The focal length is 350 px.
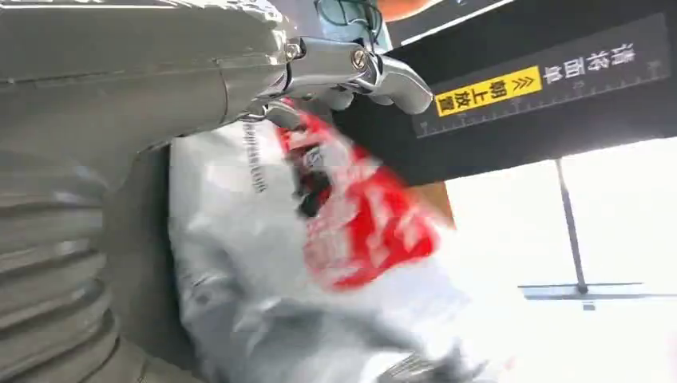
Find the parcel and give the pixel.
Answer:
(319,264)

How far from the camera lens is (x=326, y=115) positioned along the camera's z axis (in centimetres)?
41.7

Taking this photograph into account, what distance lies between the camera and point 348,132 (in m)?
0.42
